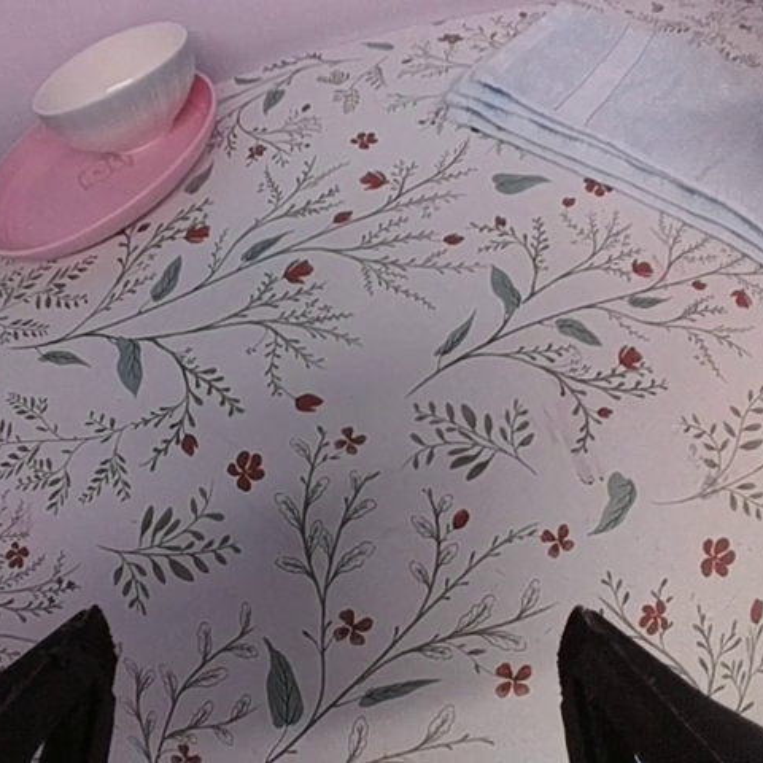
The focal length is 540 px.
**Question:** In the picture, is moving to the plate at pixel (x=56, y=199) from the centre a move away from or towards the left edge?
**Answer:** Towards.

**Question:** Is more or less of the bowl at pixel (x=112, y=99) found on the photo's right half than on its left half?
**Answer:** Less.

